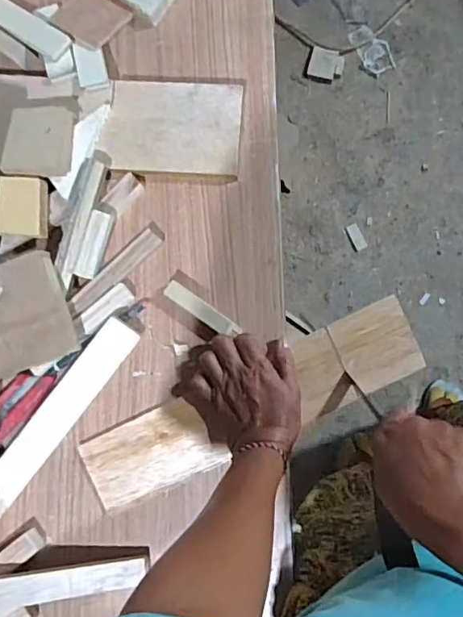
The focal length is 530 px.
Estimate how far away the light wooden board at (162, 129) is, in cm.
50.4
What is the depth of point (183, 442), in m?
0.493
